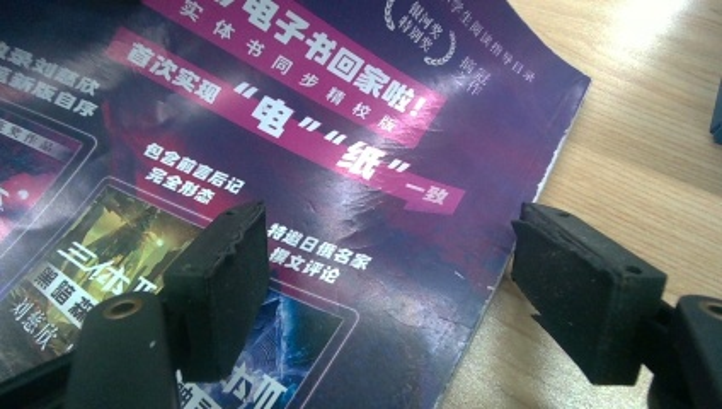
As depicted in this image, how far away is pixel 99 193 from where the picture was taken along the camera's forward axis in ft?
0.374

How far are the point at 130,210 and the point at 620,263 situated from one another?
12.6 centimetres

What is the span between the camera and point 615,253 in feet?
0.221

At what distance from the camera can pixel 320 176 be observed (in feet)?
0.390

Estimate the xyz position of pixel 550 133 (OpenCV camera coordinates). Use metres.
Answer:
(0.064, -0.023, 0.123)

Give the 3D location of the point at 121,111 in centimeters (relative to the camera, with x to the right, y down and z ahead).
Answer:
(-7.7, -3.0, 11.9)

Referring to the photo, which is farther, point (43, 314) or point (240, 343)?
point (43, 314)

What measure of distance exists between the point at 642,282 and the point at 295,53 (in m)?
0.115

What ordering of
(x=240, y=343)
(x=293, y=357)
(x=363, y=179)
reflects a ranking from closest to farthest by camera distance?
1. (x=240, y=343)
2. (x=293, y=357)
3. (x=363, y=179)

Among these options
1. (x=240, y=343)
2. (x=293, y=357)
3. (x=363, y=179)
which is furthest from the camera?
(x=363, y=179)

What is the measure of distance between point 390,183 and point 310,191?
2.5 centimetres

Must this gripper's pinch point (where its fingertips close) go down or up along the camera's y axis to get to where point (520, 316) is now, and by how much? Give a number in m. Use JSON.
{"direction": "down", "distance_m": 0.024}

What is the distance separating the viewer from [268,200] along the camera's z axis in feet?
0.355

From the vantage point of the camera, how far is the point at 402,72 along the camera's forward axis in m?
0.132

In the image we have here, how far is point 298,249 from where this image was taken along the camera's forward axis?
0.348 feet

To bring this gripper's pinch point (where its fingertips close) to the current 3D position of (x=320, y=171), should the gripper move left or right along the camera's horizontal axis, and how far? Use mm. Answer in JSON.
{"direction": "left", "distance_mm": 21}

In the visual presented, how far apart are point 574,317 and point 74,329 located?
11.4cm

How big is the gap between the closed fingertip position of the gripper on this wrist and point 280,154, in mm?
43

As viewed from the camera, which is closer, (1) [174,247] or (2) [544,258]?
(2) [544,258]

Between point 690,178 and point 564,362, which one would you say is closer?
point 564,362

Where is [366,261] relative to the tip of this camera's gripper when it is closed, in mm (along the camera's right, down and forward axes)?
(-7, 9, -9)

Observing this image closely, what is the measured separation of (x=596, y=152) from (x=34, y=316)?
18.0 centimetres

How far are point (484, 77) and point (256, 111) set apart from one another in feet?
0.271

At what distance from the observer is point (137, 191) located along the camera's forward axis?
11.5 centimetres

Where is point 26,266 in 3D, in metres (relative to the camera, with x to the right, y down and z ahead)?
(-0.097, 0.018, 0.107)

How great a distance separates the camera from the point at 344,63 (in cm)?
12.9

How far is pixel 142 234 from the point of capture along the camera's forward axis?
0.363ft
